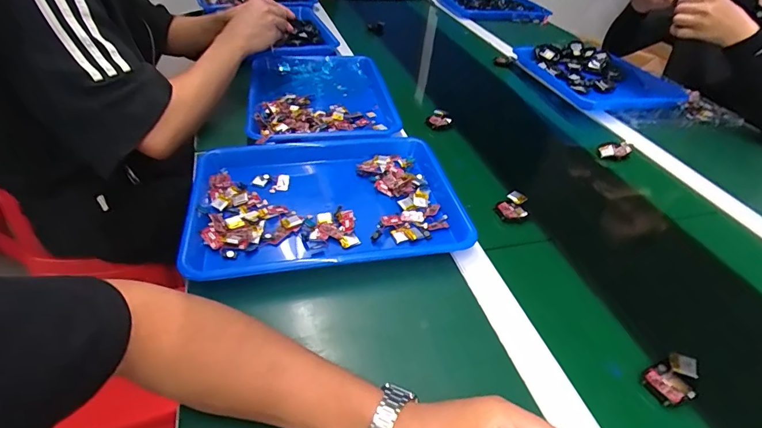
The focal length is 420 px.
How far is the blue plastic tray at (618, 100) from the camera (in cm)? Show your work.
Endpoints: (531, 73), (685, 91)
Real span ≈ 35.5 cm
Span in the image = √((685 − 531)² + (91 − 73)²) = 155 px
Distance from the camera = focal length × real span / span in the image = 420 × 35.5 / 155 = 96.2 cm
